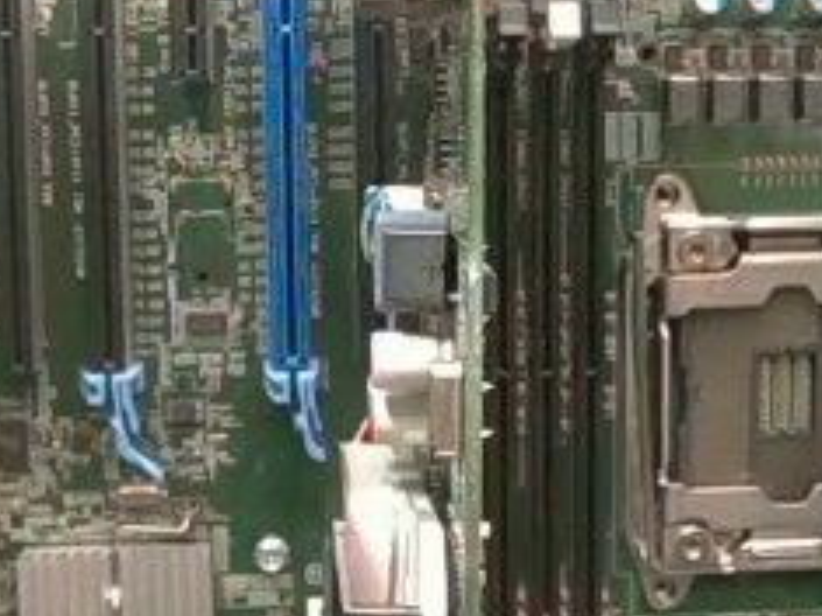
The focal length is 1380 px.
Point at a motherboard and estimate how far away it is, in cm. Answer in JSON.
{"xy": [152, 166], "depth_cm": 31.2}
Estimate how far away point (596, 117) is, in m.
0.313
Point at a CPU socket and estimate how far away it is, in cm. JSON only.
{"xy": [781, 337], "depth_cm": 32.0}
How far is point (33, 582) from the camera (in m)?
0.316
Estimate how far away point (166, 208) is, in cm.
31.3
